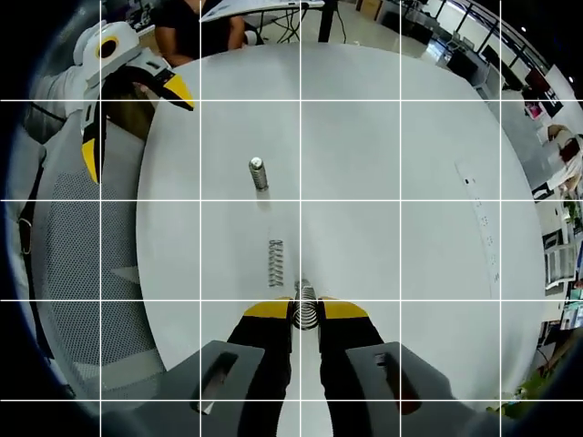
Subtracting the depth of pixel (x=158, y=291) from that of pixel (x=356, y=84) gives 13.5 cm.
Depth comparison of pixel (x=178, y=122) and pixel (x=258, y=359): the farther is pixel (x=178, y=122).
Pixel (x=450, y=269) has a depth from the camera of 22.2 cm.
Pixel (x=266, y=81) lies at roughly 30.4 cm from the camera.
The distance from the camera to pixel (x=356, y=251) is 22.2 cm.
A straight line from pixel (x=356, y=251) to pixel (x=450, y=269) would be 16.9 cm long.
